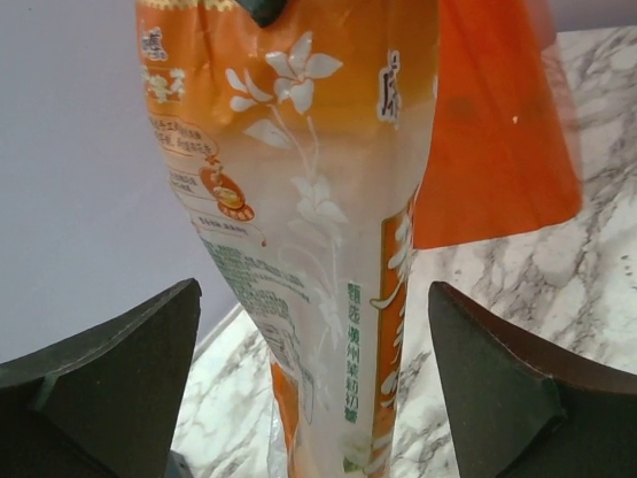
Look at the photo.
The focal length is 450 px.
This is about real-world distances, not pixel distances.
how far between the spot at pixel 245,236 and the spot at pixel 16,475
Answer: 5.9 cm
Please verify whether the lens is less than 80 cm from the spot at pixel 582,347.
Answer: yes
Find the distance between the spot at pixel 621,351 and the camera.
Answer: 36.3 cm
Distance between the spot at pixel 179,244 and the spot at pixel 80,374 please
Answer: 62.7 cm
